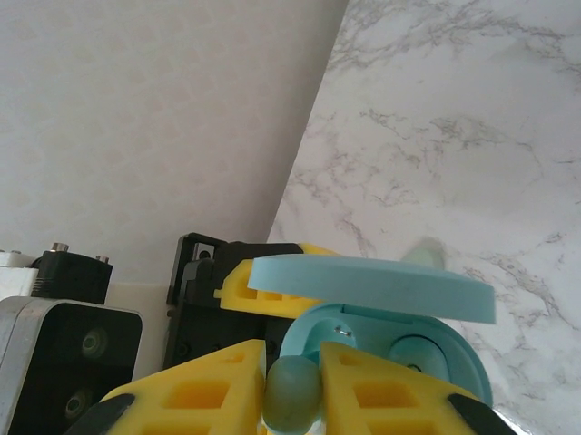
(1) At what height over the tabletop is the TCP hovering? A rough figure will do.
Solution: Approximately 31cm
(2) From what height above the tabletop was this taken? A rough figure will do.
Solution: Approximately 37cm
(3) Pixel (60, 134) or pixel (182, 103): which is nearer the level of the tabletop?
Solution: Pixel (182, 103)
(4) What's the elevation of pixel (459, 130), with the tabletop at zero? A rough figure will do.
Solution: Approximately 0cm
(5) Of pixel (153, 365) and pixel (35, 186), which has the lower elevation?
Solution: Pixel (153, 365)
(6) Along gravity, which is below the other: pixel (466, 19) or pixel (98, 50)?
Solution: Pixel (466, 19)
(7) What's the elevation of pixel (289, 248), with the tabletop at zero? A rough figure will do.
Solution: Approximately 30cm
